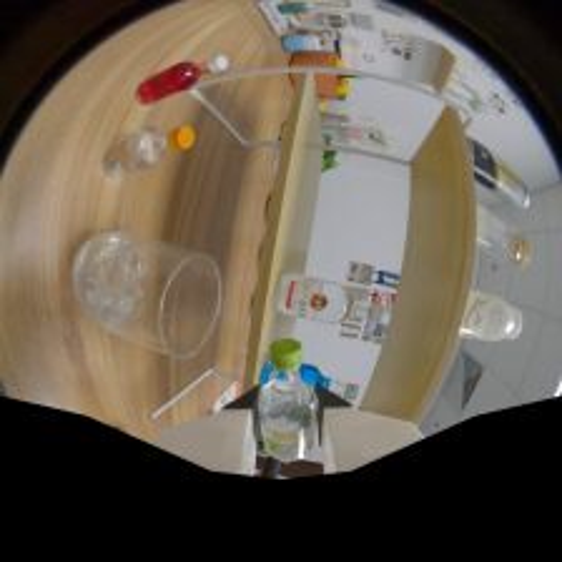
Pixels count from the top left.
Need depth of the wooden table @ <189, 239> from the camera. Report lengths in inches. 11.7 inches
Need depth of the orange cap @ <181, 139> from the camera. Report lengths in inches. 4.4 inches
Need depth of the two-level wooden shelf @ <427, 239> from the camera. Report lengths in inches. 8.7 inches
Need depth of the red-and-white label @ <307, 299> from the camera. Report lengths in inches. 7.1 inches
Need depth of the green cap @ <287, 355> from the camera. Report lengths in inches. 3.8 inches
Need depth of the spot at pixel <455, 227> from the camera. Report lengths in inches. 5.9 inches
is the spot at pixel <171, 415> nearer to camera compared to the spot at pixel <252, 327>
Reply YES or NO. NO
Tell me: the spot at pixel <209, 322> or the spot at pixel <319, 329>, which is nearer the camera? the spot at pixel <209, 322>
